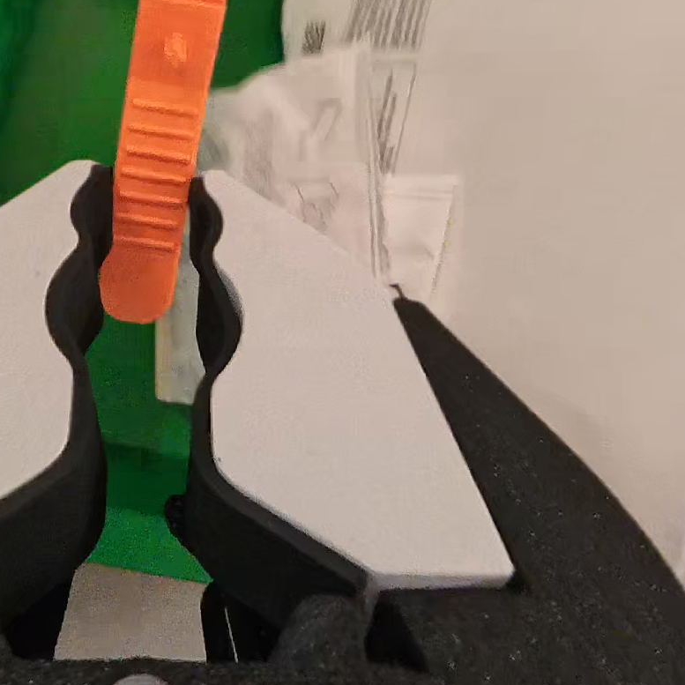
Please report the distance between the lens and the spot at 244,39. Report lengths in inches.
10.2 inches
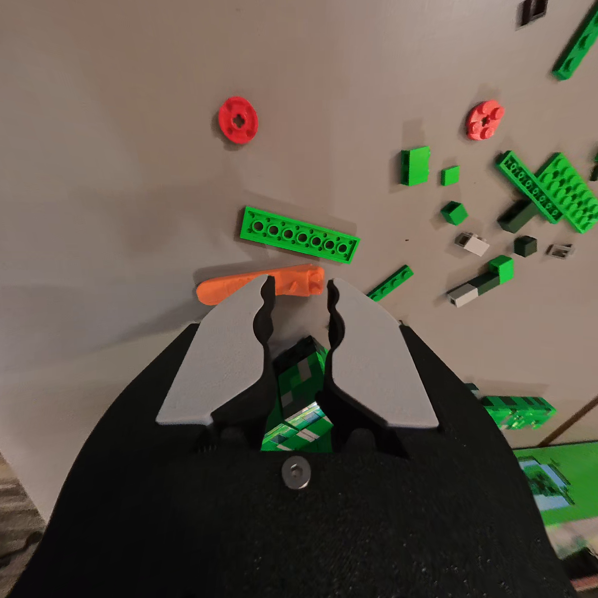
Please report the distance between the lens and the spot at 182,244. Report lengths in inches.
5.2 inches
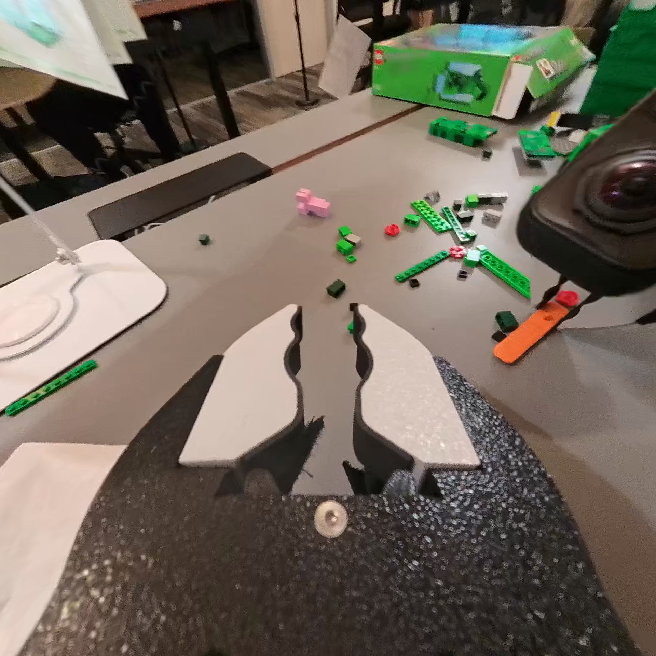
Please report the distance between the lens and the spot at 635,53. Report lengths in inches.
13.6 inches
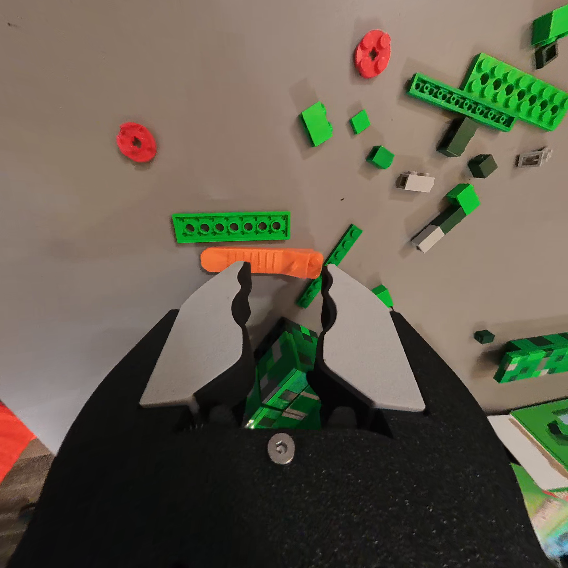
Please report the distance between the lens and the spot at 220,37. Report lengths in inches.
4.0 inches
